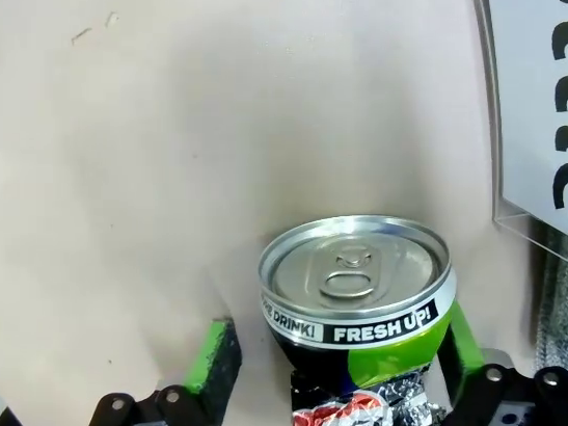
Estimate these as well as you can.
<question>What depth would a depth sensor at the camera report for the silver-dark can located at (358,277)?</question>
<answer>0.095 m.</answer>
<question>Compute the norm of the vector from the spot at (445,294) to the silver-dark can located at (358,277).</question>
<answer>0.023 m.</answer>
<question>Range to the spot at (250,6)?</question>
<answer>0.107 m.</answer>
<question>How far off is the spot at (228,143) from the spot at (536,260)?</question>
<answer>0.128 m.</answer>
<question>Between the spot at (536,260) and the spot at (445,294), which is nearer the lens?</question>
<answer>The spot at (445,294).</answer>
<question>Which lies at the greater depth: the spot at (239,104) or the spot at (132,346)?</question>
<answer>The spot at (132,346).</answer>
<question>How far do you reckon the spot at (132,346) is from the spot at (239,104)?</question>
<answer>0.121 m.</answer>
